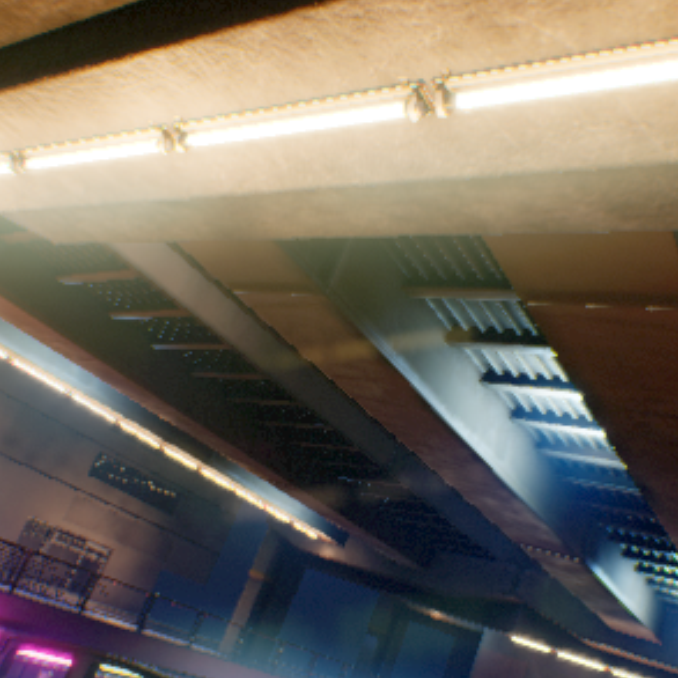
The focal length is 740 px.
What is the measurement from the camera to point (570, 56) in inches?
159

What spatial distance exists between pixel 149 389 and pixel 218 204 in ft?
49.8

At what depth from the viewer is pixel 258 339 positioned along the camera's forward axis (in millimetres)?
21236

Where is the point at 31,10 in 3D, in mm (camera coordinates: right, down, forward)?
(-2586, -2739, 6678)

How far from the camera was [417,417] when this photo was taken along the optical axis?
49.5 feet

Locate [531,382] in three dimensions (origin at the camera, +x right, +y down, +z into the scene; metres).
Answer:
(3.92, 0.94, 14.86)

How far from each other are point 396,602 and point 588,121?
51.9 metres

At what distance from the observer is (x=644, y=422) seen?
11.1 m

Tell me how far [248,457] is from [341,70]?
73.5ft

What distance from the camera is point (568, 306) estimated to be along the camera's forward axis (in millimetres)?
9075

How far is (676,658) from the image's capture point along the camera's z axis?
27.9 meters

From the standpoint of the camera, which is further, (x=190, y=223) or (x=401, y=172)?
(x=190, y=223)

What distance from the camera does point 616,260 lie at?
789 cm

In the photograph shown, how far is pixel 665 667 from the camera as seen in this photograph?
94.8 feet

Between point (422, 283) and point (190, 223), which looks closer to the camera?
point (190, 223)

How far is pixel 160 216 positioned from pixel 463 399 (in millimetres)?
7949

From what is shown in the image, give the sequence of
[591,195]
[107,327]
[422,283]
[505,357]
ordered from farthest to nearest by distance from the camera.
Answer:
1. [107,327]
2. [505,357]
3. [422,283]
4. [591,195]

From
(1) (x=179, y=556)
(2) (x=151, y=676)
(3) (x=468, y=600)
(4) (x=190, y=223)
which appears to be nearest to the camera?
(4) (x=190, y=223)

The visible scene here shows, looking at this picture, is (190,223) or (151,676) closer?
(190,223)

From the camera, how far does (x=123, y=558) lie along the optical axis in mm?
47509

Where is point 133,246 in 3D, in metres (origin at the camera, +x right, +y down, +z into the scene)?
(-4.82, -2.10, 17.97)

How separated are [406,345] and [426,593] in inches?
1060

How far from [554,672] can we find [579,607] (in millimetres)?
11186
